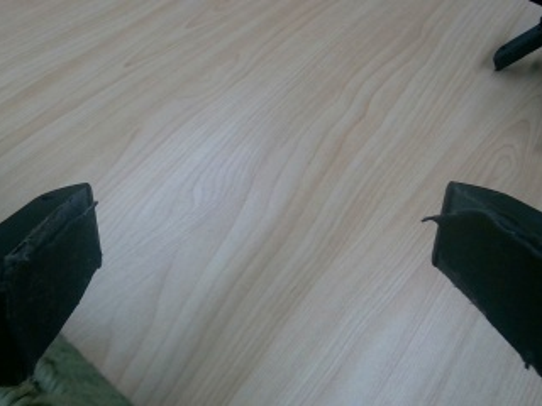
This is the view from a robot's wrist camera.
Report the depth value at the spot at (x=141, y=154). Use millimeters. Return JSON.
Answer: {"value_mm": 274}
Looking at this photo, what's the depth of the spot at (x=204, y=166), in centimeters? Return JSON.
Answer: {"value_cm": 28}
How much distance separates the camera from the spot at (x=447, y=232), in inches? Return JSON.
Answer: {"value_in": 4}
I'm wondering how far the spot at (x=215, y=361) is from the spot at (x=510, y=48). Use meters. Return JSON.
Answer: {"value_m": 0.37}
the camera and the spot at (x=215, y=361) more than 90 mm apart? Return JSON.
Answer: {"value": true}
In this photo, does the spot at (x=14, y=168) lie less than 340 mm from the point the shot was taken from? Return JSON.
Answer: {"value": true}
